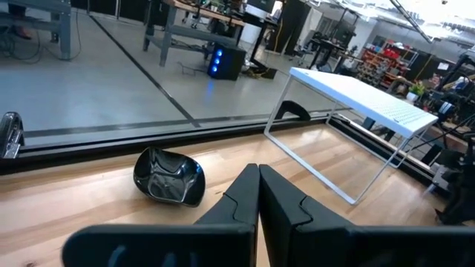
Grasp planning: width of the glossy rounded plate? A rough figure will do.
9cm
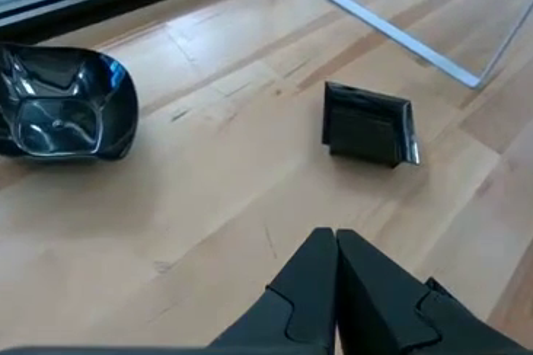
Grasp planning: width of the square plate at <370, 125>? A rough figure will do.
6cm
